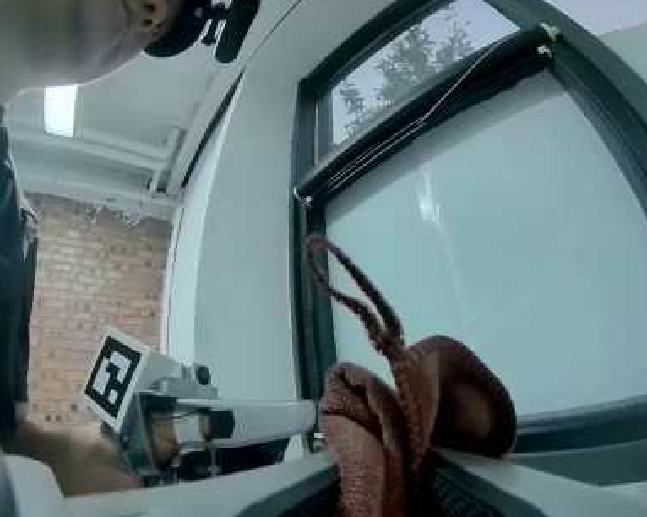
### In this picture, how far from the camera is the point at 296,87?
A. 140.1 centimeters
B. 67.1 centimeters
A

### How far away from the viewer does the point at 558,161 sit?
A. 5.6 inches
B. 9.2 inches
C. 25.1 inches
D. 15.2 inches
D

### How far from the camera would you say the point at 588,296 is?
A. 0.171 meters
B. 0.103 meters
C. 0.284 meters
C

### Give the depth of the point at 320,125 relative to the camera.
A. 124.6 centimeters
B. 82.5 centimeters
A

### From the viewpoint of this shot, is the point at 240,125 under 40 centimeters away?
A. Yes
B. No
B

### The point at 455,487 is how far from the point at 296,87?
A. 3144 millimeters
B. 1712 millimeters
B

